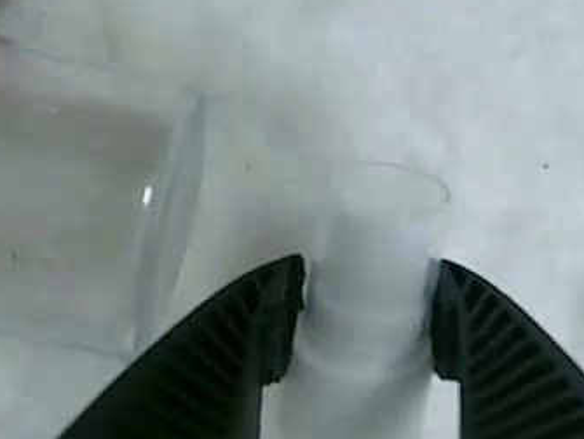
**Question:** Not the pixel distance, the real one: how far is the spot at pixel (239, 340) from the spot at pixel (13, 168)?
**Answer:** Going straight from the spot at pixel (239, 340) to the spot at pixel (13, 168) covers 5.7 centimeters.

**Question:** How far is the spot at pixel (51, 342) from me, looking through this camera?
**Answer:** Along the camera's viewing axis, the spot at pixel (51, 342) is 14.9 centimeters out.

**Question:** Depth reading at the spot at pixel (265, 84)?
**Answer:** The range from the camera to the spot at pixel (265, 84) is 14.0 centimeters.

